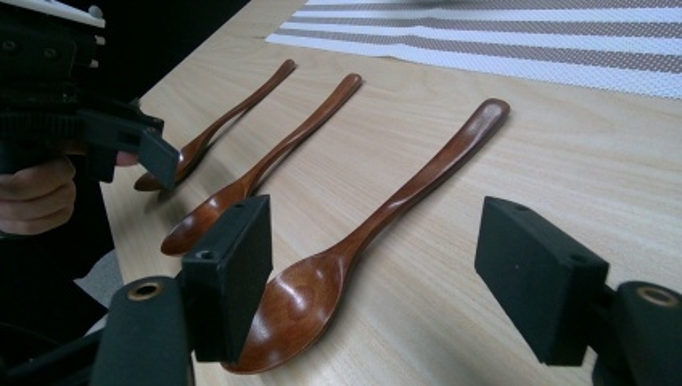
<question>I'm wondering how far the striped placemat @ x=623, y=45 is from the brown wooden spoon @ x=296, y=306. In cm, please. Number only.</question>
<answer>20.3</answer>
